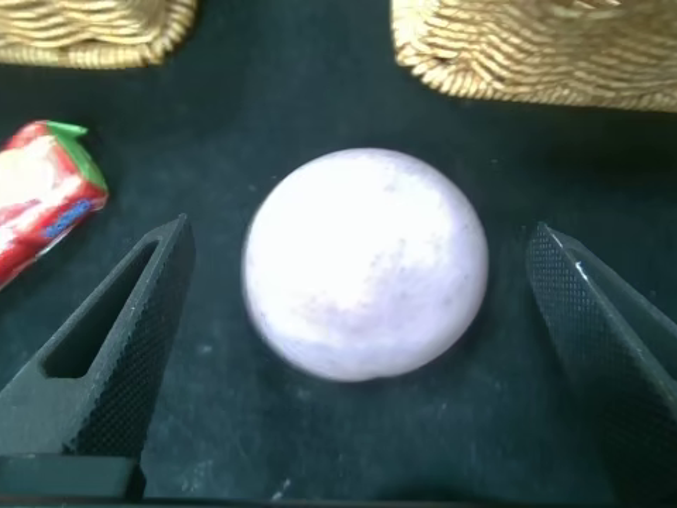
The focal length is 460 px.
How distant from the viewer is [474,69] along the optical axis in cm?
14.5

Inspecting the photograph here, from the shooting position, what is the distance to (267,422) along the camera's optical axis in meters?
0.156

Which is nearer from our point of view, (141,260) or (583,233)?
(141,260)

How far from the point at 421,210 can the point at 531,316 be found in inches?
2.67

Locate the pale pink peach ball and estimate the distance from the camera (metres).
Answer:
[368, 264], 0.110 metres

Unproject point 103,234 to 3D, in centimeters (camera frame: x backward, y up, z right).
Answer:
(-15.8, 0.7, -8.3)

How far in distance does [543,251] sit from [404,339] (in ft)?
0.141

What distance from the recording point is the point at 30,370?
0.079m

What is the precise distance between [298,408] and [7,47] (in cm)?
15.3

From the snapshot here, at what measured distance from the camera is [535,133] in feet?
0.512

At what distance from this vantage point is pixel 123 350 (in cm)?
8.8

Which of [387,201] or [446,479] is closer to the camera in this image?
[387,201]

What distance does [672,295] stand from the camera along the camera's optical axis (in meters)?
0.154

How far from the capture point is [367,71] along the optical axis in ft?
0.516

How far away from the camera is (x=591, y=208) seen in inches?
6.11

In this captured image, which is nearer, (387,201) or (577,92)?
(387,201)

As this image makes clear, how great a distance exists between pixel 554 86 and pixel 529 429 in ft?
0.367

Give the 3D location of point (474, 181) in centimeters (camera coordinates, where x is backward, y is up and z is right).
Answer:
(-15.6, 2.4, 4.6)
